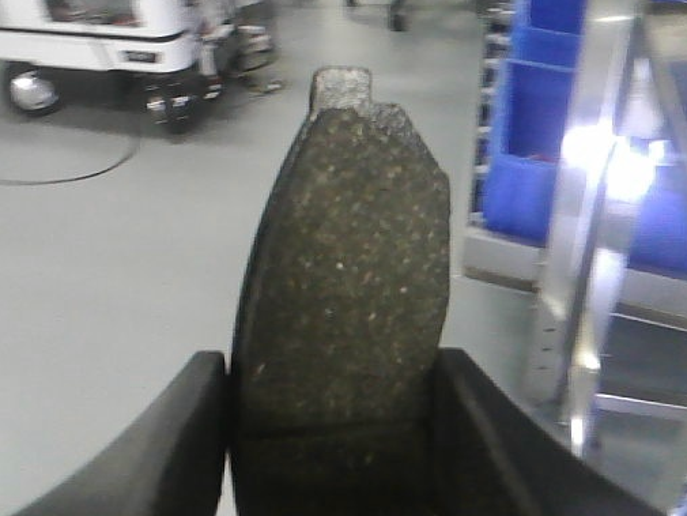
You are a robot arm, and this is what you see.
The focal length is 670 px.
**Question:** From the camera's point of view, which is nearer: the spot at x=328, y=3 or the spot at x=275, y=335?
**Answer:** The spot at x=275, y=335.

**Question:** How much farther away does the spot at x=211, y=217 sit than the spot at x=497, y=478 in meters?
**Answer:** 1.68 m.

**Question:** From the camera's viewpoint, is the spot at x=665, y=14 closer in than the spot at x=475, y=271? True or false?
**Answer:** True.

**Question:** Need depth of the spot at x=108, y=217 from the camera. I need it in meters.
**Answer:** 1.79 m.

**Question:** What is the direct line distance between the spot at x=497, y=478 and the spot at x=665, y=14 in meters?
**Answer:** 0.80 m.

